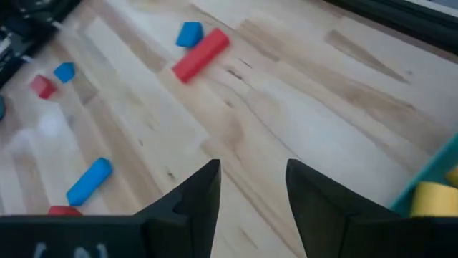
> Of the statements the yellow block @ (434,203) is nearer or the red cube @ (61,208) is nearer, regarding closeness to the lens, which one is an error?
the red cube is nearer
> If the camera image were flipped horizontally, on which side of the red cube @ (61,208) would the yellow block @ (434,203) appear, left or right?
left
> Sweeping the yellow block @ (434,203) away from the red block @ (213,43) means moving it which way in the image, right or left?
right
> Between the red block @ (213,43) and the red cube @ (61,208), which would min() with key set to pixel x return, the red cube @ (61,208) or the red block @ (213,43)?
the red cube
